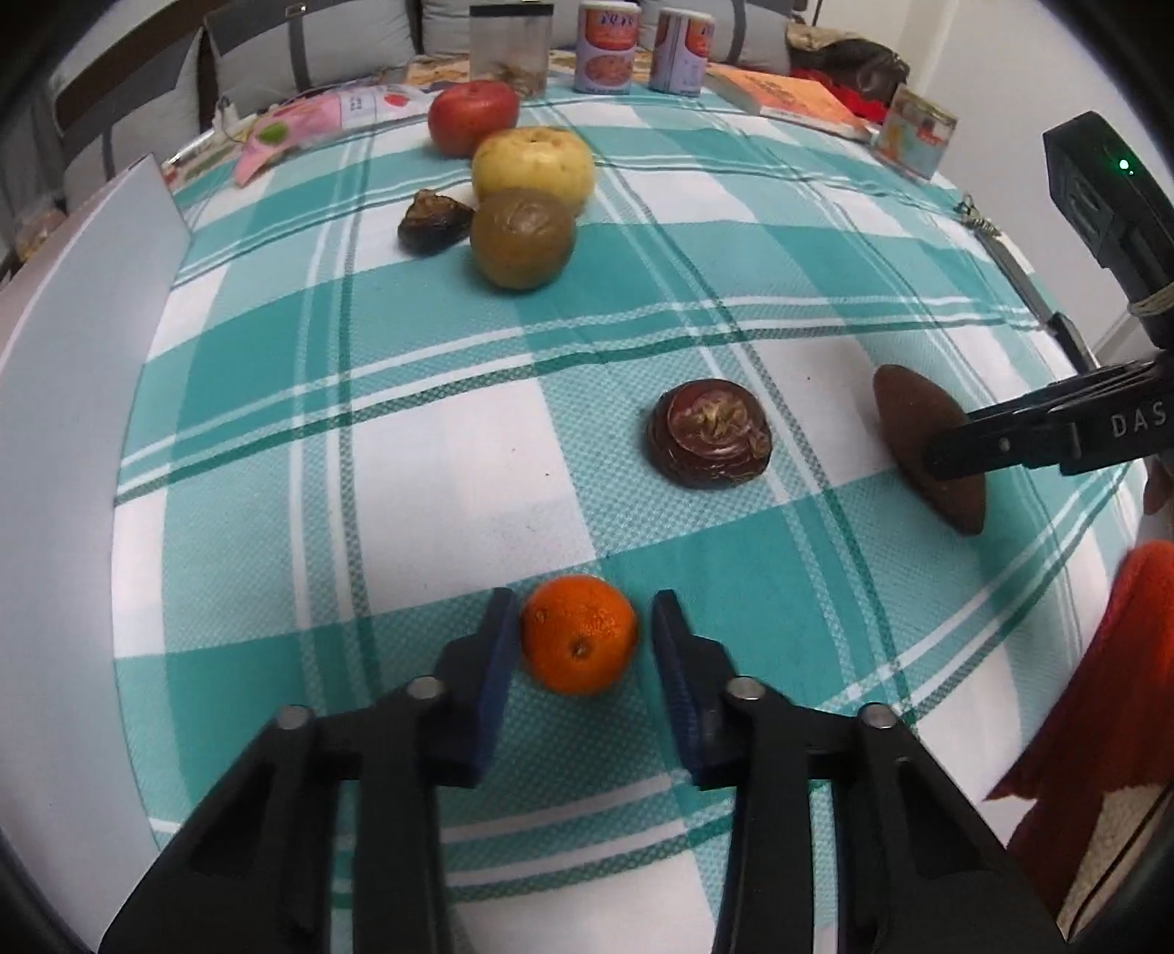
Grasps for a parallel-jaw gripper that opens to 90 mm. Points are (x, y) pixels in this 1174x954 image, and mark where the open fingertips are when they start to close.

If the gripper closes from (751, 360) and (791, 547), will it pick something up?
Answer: No

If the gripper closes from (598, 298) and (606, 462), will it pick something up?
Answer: No

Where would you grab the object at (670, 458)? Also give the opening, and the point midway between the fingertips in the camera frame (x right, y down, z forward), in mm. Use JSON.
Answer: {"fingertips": [[628, 397], [786, 489]], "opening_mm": 67, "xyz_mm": [45, -15, 157]}

